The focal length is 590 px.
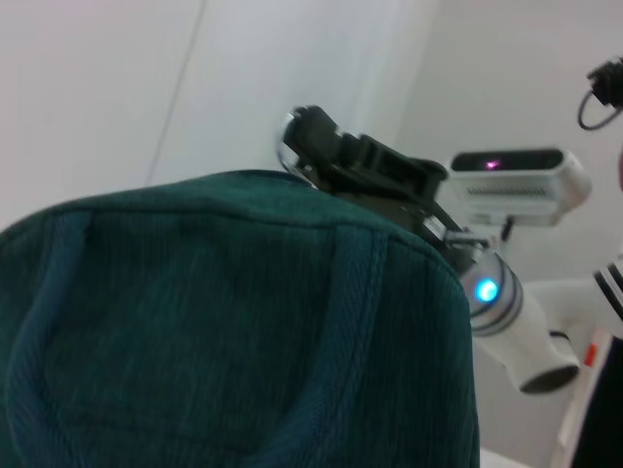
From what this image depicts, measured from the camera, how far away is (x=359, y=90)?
1.19m

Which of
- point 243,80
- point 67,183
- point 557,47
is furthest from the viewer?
point 557,47

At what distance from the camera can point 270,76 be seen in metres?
0.84

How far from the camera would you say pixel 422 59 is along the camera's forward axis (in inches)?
60.47

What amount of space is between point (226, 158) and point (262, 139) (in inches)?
3.75

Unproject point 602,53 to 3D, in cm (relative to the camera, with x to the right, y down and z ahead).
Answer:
(68.2, -42.3, 137.7)

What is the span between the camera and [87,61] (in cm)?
53.2

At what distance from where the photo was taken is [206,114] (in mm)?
730

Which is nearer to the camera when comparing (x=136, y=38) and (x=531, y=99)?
(x=136, y=38)

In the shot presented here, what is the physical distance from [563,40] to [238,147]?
0.98m

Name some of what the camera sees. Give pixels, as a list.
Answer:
- bag [233, 331]

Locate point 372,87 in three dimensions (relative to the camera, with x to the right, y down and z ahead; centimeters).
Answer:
(14.0, -31.5, 125.0)

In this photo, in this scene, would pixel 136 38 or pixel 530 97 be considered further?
pixel 530 97

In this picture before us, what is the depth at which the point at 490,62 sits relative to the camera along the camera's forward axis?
58.26 inches

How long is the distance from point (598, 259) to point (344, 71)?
2.634ft

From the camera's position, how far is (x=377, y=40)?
1.18 metres

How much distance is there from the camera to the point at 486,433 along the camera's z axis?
1.48 m

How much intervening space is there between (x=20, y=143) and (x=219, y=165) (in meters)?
0.32
